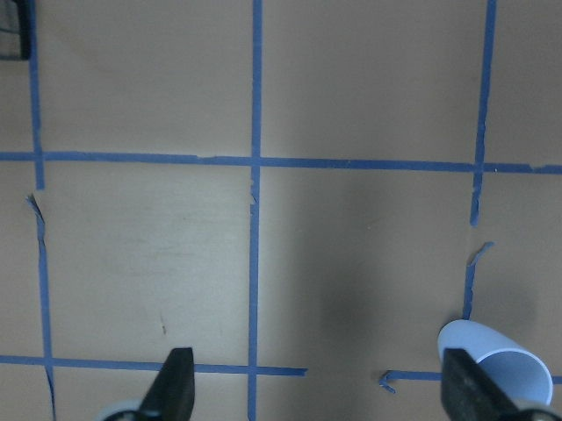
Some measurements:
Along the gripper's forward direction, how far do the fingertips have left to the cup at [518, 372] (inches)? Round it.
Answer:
That'd be 9 inches.
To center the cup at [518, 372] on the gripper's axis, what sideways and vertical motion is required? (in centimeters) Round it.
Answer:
Shift 22 centimeters right and 13 centimeters down.
